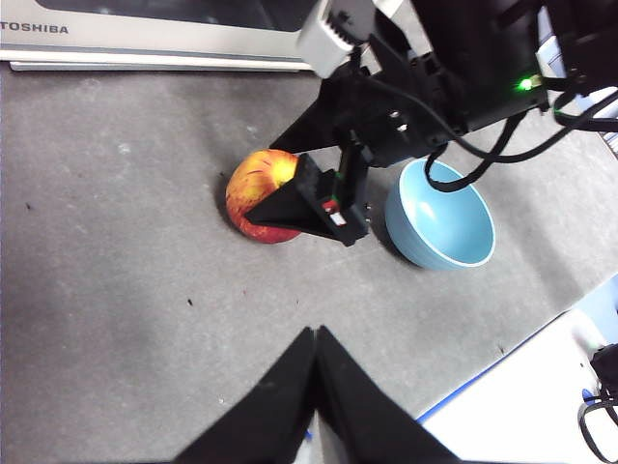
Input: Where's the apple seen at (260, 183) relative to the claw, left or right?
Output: left
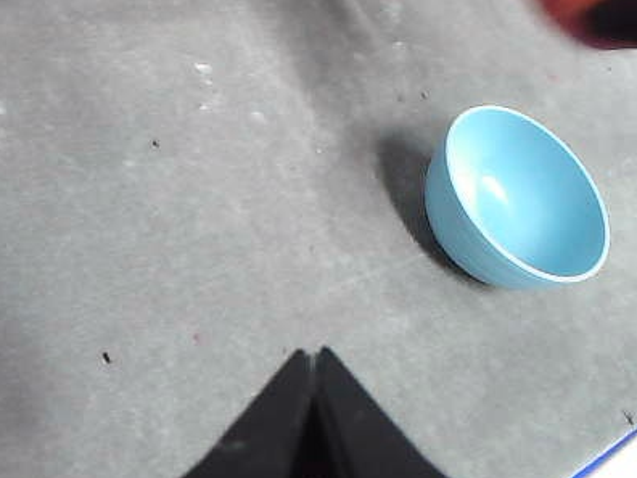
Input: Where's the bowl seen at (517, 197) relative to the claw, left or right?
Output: right
